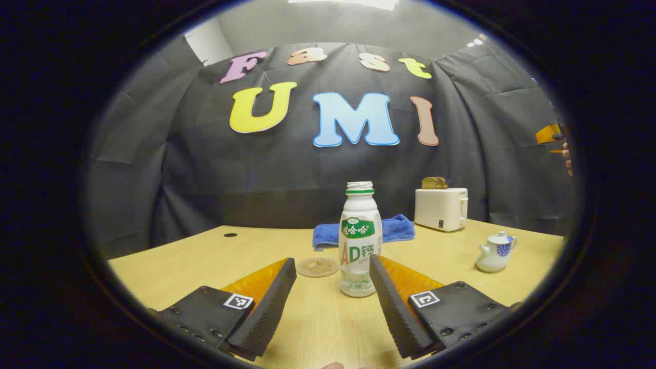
Any idea how far the surface at (458, 238) is from the uncapped white plastic bottle near (360, 239)?
approximately 43.7 centimeters

For this photo, is the surface at (238, 233) or the surface at (370, 90) closer to the camera?
the surface at (238, 233)

Camera-to-surface at (445, 144) range?
approximately 73.1 centimeters

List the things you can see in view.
I can see a white bottle, a round coaster-like disc, a blue cloth, a toaster, a small blue and white teapot, gripper fingers and colourful letters on a dark curtain.

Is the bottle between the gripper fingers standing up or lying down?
Standing upright

Work out how far the uncapped white plastic bottle near (360, 239) is from the camera's viewpoint.
approximately 20.6 centimeters

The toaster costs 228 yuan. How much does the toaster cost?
The toaster costs 228 yuan.

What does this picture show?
A two-fingered gripper reaches toward a white bottle on a light wooden table, with a toaster, a blue cloth and a small teapot nearby and colourful letters on a dark curtain behind.

